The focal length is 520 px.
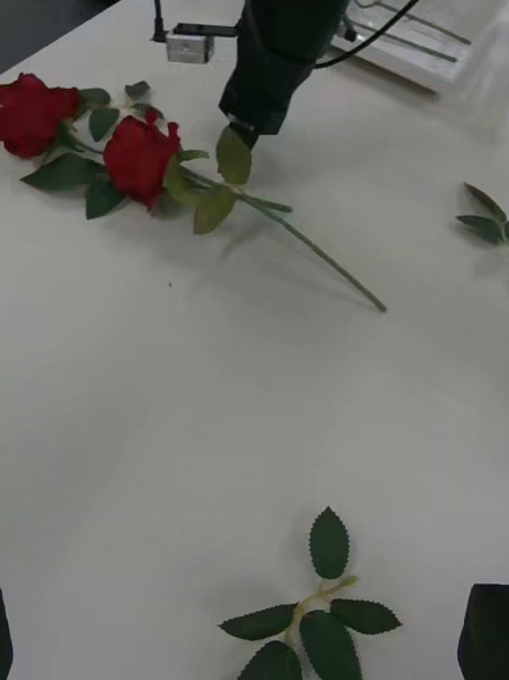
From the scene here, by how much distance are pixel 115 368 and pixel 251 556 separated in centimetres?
17.9

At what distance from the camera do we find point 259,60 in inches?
18.19

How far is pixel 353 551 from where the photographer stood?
375 millimetres

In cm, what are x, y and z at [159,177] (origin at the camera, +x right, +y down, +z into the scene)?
(-8.9, -15.1, 48.1)

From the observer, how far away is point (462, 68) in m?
0.702

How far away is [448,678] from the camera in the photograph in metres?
0.341

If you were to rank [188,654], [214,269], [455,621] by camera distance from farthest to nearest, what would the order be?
[214,269], [455,621], [188,654]

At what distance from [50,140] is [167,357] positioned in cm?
27.1

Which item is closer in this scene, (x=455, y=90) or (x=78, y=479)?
(x=78, y=479)

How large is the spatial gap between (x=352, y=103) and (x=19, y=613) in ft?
2.246

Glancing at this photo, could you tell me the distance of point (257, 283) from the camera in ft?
1.625

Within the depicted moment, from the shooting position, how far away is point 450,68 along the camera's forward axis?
791mm

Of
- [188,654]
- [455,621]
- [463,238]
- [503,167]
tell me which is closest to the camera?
[188,654]

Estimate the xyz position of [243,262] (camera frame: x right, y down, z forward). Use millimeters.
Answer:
(-11, -76, 507)

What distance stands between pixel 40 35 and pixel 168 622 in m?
2.176

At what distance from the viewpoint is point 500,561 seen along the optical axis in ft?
1.285

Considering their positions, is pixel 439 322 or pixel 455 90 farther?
pixel 455 90

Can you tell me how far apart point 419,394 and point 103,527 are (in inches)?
11.17

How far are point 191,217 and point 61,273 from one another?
0.143 m

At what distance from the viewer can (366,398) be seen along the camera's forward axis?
448 mm

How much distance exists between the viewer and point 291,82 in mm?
476

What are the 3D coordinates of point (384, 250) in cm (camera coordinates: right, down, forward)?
(13.7, -9.5, 55.5)

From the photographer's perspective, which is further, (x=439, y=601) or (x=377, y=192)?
(x=377, y=192)
